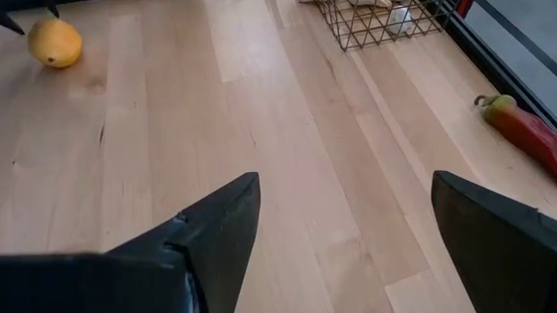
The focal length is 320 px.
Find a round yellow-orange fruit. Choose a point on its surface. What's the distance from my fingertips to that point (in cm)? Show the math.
Where the fingertips would meet: at (344, 189), depth ≈ 10.9 cm
Round yellow-orange fruit: at (56, 41), depth ≈ 40.6 cm
Ahead = object depth - fingertip depth = 40.6 - 10.9 = 29.7 cm
Right of the fingertips ≈ -33.6 cm
Down from the fingertips ≈ -13.6 cm
Straight-line distance = sqrt(ahead^2 + right^2 + down^2) = sqrt(29.7^2 + (-33.6)^2 + (-13.6)^2) = 46.9 cm
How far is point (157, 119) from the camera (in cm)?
37.8
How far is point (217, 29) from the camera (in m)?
0.475
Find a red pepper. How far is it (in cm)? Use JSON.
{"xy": [519, 125], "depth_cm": 34.9}
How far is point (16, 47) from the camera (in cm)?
44.7
